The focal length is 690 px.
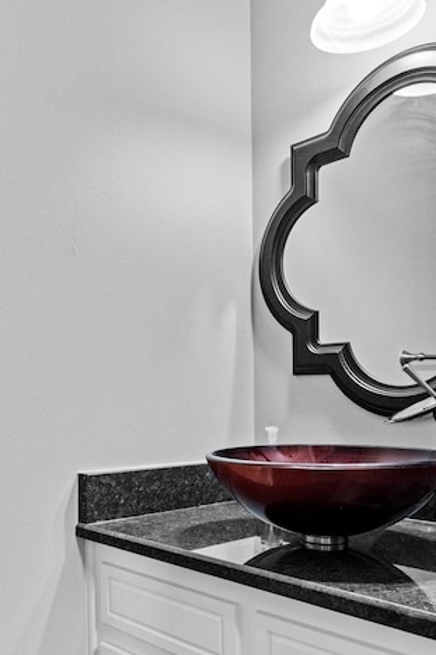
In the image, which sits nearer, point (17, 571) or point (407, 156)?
point (17, 571)

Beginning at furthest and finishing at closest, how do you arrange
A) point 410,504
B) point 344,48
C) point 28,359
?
point 344,48
point 28,359
point 410,504

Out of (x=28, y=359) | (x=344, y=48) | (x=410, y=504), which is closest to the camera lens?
(x=410, y=504)

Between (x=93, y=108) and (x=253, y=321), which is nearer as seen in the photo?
(x=93, y=108)

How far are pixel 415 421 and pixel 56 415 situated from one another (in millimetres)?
739

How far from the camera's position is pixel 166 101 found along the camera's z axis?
1.63m

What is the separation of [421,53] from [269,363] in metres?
0.73

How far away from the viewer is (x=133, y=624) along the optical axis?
1236mm

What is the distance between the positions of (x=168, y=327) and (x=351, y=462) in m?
0.50

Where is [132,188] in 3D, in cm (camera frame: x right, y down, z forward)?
(-19, -30, 154)

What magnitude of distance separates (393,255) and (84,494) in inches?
32.2

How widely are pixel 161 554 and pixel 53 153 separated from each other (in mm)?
809

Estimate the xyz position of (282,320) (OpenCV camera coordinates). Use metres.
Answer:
(0.15, -0.01, 1.70)

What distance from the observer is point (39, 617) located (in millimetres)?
1262

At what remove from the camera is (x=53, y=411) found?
1.33m

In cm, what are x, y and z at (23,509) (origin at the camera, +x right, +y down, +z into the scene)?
(-37, 35, 125)

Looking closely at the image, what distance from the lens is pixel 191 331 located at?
163cm

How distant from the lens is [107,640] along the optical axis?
130 cm

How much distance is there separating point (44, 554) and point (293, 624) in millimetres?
551

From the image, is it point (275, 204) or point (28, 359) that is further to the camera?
point (275, 204)

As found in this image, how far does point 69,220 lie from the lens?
1.40m

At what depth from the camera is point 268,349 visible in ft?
5.77

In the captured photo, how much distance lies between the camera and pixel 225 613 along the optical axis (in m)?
1.07
